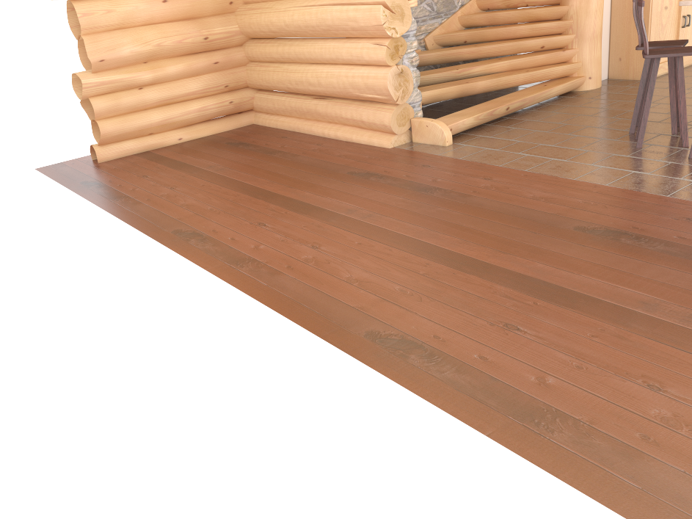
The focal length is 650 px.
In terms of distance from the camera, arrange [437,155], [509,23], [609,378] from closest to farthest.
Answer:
[609,378]
[437,155]
[509,23]

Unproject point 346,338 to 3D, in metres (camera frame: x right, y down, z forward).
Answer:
(0.00, 0.44, 3.63)

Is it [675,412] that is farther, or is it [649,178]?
[649,178]

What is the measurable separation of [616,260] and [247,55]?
6.65 meters

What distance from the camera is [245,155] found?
7893 mm

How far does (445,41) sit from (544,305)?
246 inches

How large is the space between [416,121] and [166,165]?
3.05 metres

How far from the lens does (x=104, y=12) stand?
26.4ft

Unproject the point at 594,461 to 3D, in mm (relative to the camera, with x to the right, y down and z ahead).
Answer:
(970, 787, 2539)

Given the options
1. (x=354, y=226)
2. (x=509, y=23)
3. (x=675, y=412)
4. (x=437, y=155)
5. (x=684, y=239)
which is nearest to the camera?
(x=675, y=412)

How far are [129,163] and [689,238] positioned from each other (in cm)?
647

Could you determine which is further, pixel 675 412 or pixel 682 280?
pixel 682 280

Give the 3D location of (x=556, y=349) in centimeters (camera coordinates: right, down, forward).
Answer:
(106, 45, 328)

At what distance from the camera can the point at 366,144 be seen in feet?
25.1

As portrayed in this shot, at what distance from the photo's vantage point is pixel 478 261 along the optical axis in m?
4.33

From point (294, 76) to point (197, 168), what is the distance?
6.20 feet

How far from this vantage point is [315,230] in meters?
5.23

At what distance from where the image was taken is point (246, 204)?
6.09m

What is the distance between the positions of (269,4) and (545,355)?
674cm

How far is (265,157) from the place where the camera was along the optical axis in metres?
7.67

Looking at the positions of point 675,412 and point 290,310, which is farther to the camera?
point 290,310

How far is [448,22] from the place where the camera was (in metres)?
9.09

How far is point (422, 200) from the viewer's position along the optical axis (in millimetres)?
5587
